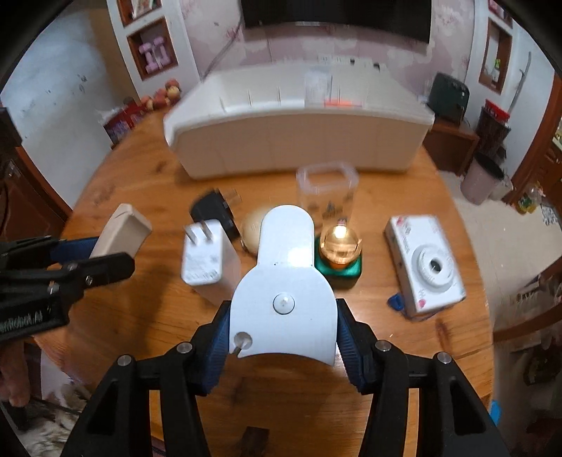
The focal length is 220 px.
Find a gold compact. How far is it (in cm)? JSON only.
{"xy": [340, 243], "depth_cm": 14.3}
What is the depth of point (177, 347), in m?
0.07
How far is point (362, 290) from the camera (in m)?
0.17
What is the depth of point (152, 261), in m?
0.20
